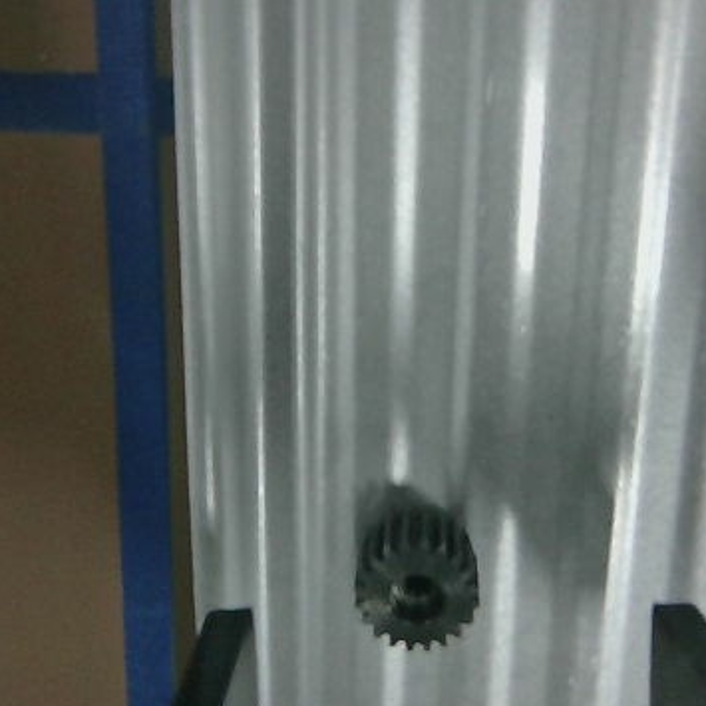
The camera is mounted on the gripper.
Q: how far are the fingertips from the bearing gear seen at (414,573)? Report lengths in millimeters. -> 14
